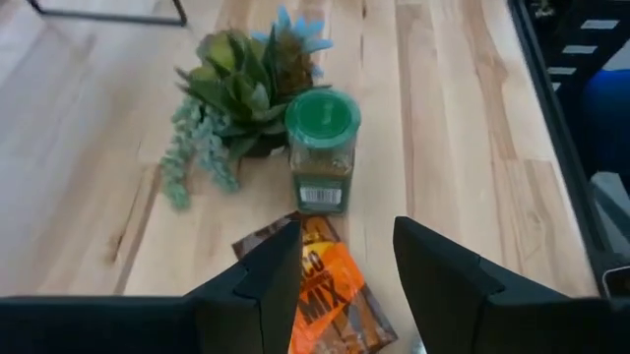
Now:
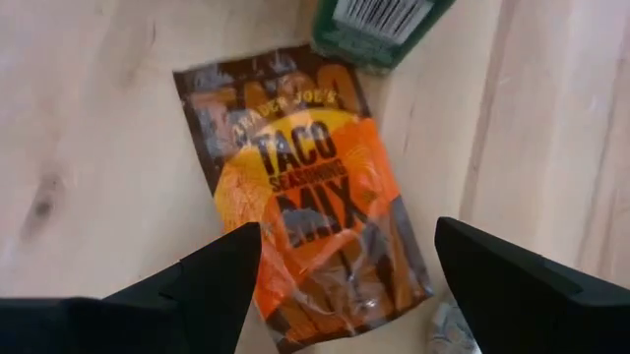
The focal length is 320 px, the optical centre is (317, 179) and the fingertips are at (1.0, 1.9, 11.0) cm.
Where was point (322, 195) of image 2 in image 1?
[319, 292]
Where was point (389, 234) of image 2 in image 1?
[360, 306]
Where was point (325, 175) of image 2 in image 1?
[320, 281]
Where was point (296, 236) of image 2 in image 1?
[308, 318]
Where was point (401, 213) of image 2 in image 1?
[367, 292]
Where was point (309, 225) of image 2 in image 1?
[314, 311]
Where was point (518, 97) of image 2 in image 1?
[430, 204]
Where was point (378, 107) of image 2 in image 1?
[344, 234]
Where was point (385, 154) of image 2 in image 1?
[352, 261]
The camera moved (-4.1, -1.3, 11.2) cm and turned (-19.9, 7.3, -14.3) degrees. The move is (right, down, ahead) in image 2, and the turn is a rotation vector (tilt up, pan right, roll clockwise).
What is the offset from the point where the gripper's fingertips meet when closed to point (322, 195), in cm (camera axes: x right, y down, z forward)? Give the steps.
Same point in image 1: (319, 292)
Lens distortion: small
With the camera's turn undone = (319, 292) rotated by (19.9, -7.3, 14.3) degrees = (266, 170)
Parallax in x = 266 - 322 = -56 px
Pixels from centre = 266 - 317 = -51 px
Depth = (focal length · move right - pixels from centre · move ahead) / parallax = (320 · (-4.1) - (-51) · 11.2) / (-56) = (-1312 - (-571.2)) / (-56) = -740.8 / (-56) = 13.2 cm
Right of the camera = (x - centre x) · depth / focal length = (322 - 317) · 13.2 / 320 = 0.2 cm
Down from the camera = (y - centre y) · depth / focal length = (195 - 179) · 13.2 / 320 = 0.7 cm
From the fingertips = (right, down, depth) - fingertips = (0.2, 0.7, 13.2) - (1.0, 1.9, 11.0) = (-0.8, -1.2, 2.2) cm
Between the fingers? no
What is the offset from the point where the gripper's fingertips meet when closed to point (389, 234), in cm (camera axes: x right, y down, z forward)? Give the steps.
Same point in image 1: (360, 306)
Lens distortion: small
With the camera's turn undone = (360, 306) rotated by (19.9, -7.3, 14.3) degrees = (300, 191)
Parallax in x = 300 - 389 = -89 px
Pixels from centre = 300 - 317 = -17 px
Depth = (focal length · move right - pixels from centre · move ahead) / parallax = (320 · (-4.1) - (-17) · 11.2) / (-89) = (-1312 - (-190.4)) / (-89) = -1121.6 / (-89) = 12.6 cm
Right of the camera = (x - centre x) · depth / focal length = (389 - 317) · 12.6 / 320 = 2.8 cm
Down from the camera = (y - centre y) · depth / focal length = (234 - 179) · 12.6 / 320 = 2.2 cm
From the fingertips = (right, down, depth) - fingertips = (2.8, 2.2, 12.6) - (1.0, 1.9, 11.0) = (1.8, 0.3, 1.6) cm
Between the fingers? maybe
